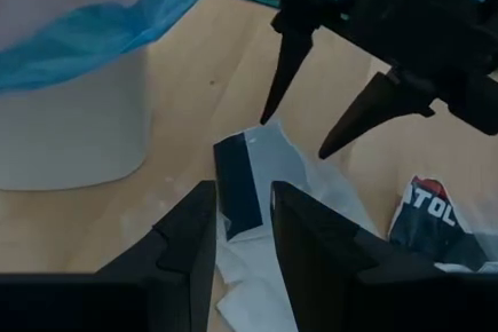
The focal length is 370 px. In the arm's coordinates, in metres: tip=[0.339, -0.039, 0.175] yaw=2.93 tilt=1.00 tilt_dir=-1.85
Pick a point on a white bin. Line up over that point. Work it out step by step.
White bin: pixel (56, 137)
Where the gripper would land: (204, 317)
Offset right in the image ≈ -0.099 m
Offset up in the image ≈ 0.087 m
Image right, in the arm's axes = (cos(yaw), sin(yaw)) = (cos(2.93), sin(2.93)) = (-0.978, 0.210)
Image up, in the arm's axes = (-sin(yaw), cos(yaw)) = (-0.210, -0.978)
Move = offset right × image right + offset up × image up = -0.099 × (-0.978, 0.210) + 0.087 × (-0.210, -0.978) = (0.079, -0.106) m
Goal = tip + move = (0.339, -0.039) + (0.079, -0.106) = (0.418, -0.145) m
Length of the move = √(0.079² + (-0.106)²) = 0.132 m
Lined up already (within 0.02 m)? 0.132 ≥ 0.02, so no
